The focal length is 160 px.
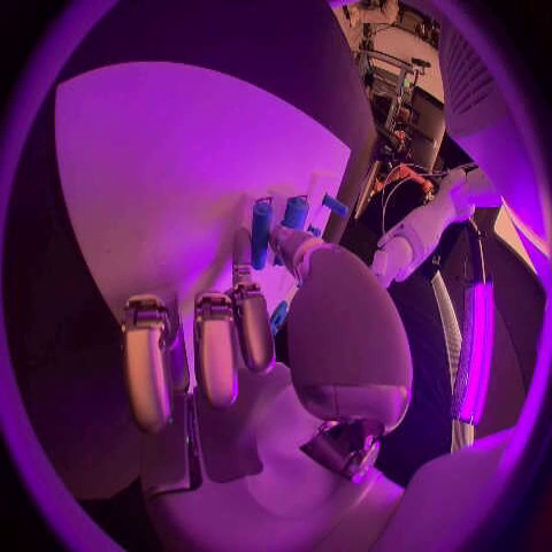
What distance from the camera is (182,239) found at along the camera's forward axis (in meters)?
0.09

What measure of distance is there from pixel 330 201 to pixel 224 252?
0.608ft

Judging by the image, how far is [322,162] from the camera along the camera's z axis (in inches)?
7.41

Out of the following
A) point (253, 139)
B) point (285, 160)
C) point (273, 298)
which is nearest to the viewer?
point (253, 139)

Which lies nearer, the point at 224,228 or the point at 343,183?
the point at 224,228

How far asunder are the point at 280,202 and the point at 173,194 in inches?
3.48

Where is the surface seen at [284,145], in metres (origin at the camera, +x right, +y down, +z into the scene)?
(0.011, -0.094, 0.120)

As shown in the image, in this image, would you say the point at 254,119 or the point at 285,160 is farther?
the point at 285,160

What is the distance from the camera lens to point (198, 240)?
101 millimetres

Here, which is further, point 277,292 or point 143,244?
point 277,292

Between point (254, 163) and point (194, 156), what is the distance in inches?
1.95

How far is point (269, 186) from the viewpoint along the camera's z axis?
0.13 m

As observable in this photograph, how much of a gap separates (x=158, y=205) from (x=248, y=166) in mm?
68

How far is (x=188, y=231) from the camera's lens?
91 millimetres

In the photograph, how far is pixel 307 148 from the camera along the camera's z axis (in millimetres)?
148

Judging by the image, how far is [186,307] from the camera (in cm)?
11.9

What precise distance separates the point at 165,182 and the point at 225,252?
71mm

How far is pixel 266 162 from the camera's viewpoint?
115 millimetres

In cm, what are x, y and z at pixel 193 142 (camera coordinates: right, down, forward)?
(-4.3, -5.8, 6.6)

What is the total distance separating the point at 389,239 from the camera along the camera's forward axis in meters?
0.34

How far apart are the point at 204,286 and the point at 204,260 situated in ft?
0.07

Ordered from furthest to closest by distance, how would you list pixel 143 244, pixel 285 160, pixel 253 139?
pixel 285 160 > pixel 253 139 > pixel 143 244

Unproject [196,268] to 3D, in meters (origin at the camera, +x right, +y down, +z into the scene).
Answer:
(-0.059, -0.004, 0.110)
